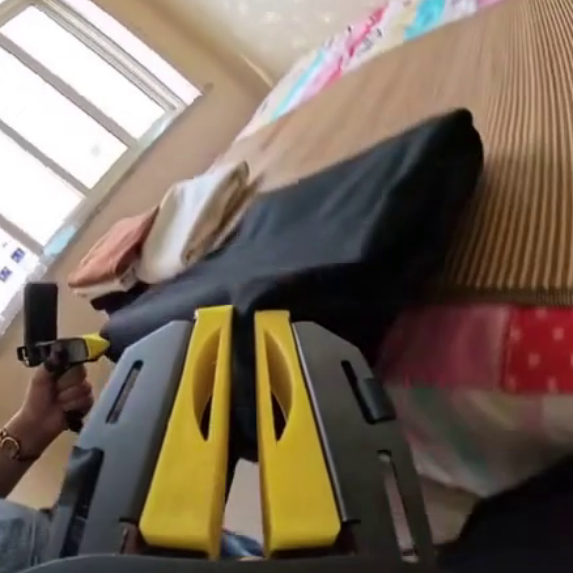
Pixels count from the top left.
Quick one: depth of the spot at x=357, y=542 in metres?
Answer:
0.05
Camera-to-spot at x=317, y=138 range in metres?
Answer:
0.78
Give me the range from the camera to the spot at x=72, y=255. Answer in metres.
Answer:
1.54
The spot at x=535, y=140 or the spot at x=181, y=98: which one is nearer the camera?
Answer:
spot at x=535, y=140
